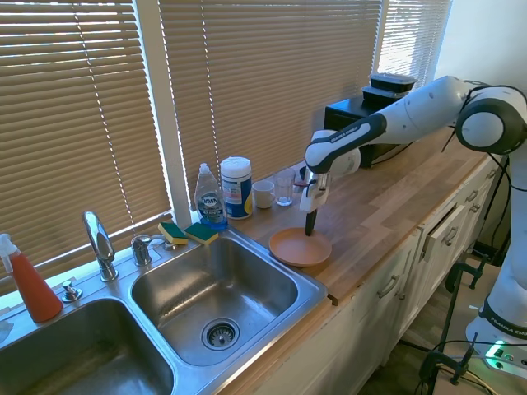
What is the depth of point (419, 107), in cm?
74.1
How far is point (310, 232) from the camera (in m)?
1.104
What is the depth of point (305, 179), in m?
1.070
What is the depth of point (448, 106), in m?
0.709
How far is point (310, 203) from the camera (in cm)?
100.0
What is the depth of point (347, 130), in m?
0.849
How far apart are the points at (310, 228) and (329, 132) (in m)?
0.320
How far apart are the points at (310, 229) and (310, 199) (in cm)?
14.4
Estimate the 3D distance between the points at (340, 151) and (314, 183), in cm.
20.0
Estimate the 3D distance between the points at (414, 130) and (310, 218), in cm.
43.5
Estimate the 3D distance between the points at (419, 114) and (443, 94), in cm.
6.1
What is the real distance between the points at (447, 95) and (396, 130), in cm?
12.7
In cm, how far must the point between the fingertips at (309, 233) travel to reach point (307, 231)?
1.4
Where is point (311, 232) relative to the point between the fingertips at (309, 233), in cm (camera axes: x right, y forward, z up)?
0.7, -1.3, 0.4
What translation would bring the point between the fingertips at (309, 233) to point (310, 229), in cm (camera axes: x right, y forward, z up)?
0.0, -1.7, 1.6
